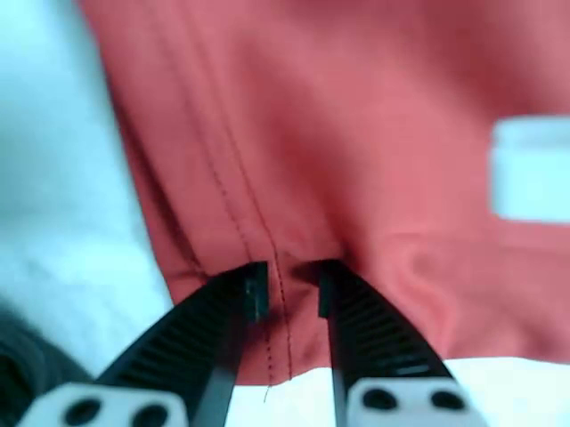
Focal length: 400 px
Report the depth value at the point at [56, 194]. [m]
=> 0.110m
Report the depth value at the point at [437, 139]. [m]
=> 0.116m
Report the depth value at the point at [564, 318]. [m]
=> 0.144m
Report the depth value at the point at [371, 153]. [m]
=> 0.115m
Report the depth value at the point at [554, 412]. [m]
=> 0.173m
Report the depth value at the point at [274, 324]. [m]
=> 0.140m
